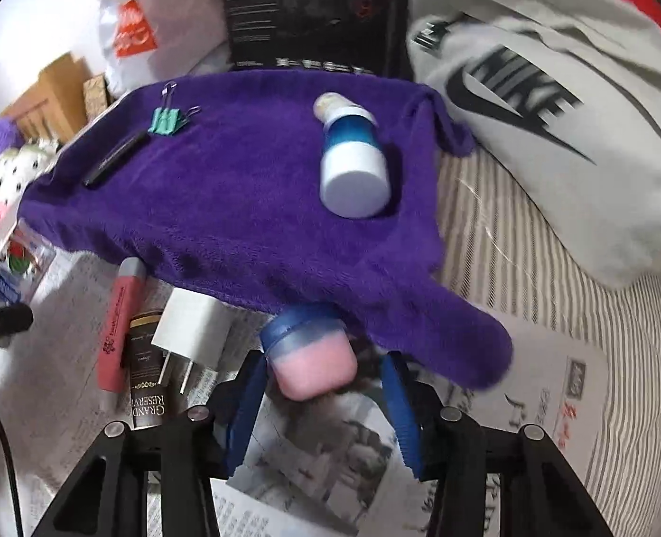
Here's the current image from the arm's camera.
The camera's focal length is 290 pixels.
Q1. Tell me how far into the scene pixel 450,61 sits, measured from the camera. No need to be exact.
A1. 8 inches

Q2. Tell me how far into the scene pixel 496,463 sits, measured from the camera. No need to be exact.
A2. 2 inches

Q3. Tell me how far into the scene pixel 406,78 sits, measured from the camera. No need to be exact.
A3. 12 inches

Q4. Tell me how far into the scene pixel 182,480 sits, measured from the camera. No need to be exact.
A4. 2 inches

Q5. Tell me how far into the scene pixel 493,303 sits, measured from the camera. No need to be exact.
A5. 6 inches

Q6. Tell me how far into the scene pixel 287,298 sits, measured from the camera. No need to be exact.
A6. 5 inches

